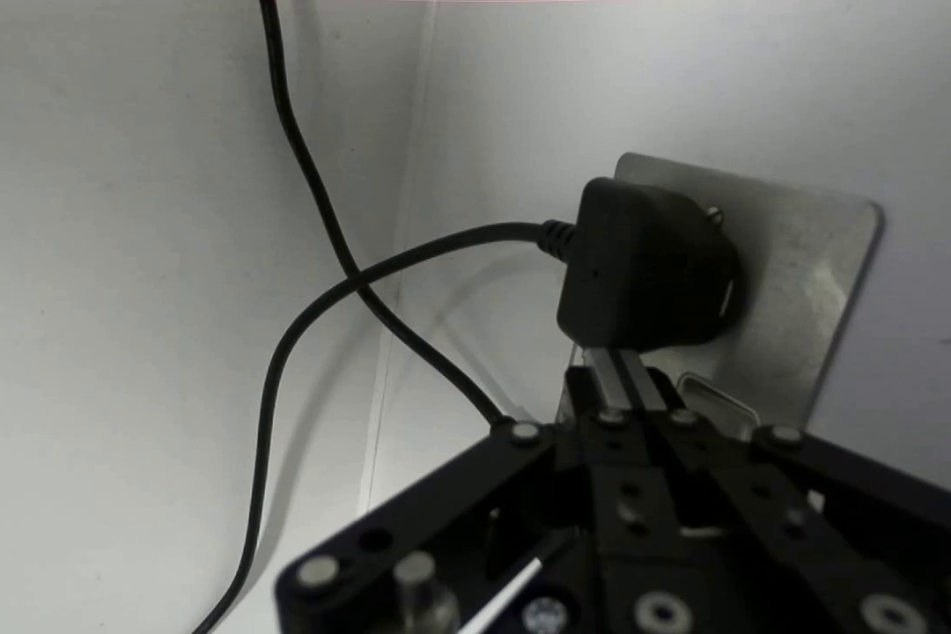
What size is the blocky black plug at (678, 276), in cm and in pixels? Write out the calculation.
Physical span ≈ 4.9 cm
Endpoints: (568, 257), (743, 288)
Apparent span = √((743 − 568)² + (288 − 257)²) = 178 px
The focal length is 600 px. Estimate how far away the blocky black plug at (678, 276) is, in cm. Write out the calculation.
Distance = focal length × physical span ÷ apparent span = 600 × 4.9 ÷ 178 = 16.5 cm
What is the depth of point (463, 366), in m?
0.289
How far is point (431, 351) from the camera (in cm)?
26.9
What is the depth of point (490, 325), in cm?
26.9
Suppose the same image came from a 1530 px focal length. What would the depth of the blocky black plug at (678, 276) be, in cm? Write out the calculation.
Distance = focal length × physical span ÷ apparent span = 1530 × 4.9 ÷ 178 = 42.1 cm
